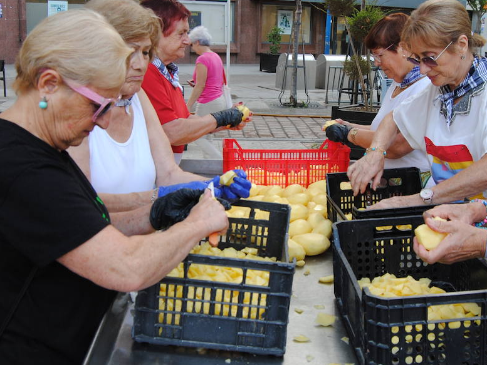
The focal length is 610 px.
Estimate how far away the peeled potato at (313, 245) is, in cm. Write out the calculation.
Endpoints: (292, 237), (330, 244)
Actual size ≈ 16.6 cm
Apparent size = √((330 - 292)² + (244 - 237)²) = 39 px
Depth = focal length · actual size / apparent size = 610 · 16.6 / 39 = 259.6 cm
